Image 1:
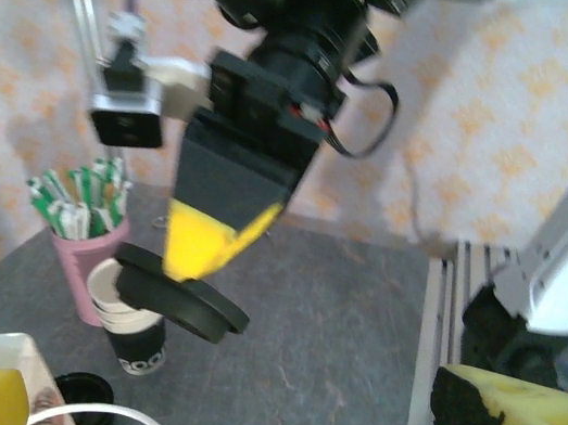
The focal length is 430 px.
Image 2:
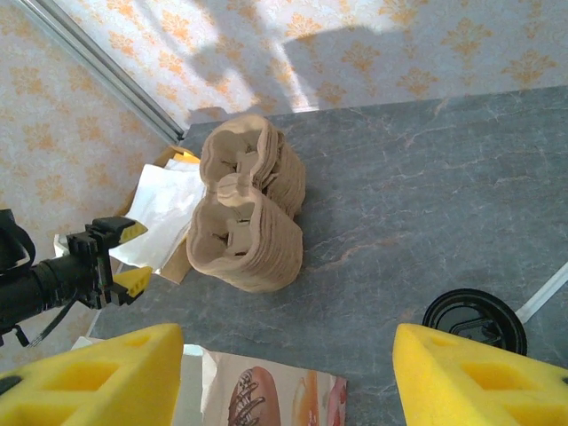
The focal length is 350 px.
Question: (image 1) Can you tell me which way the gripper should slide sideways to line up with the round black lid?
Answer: left

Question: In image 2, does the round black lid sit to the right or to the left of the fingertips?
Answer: right

